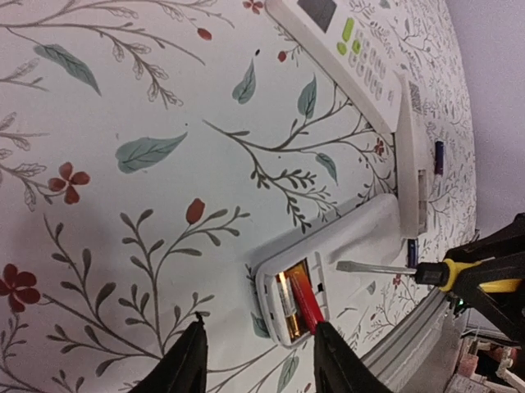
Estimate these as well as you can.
Operator: If the dark blue battery at (440,146)'s image x-coordinate (increasing rightward) were mistakenly reported using the white remote at (354,59)'s, would the value be too large or too small? Format: JSON
Robot: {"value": "too small"}
Operator: Which is horizontally closer to the image's left edge, the white remote at (354,59) or the dark blue battery at (440,146)? Format: JSON
Robot: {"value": "the white remote"}
Operator: If you ran a tape measure from the lens to each object, which of the yellow-handled screwdriver at (440,274) or the dark blue battery at (440,146) would give the larger reading? Format: JSON
Robot: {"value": "the dark blue battery"}
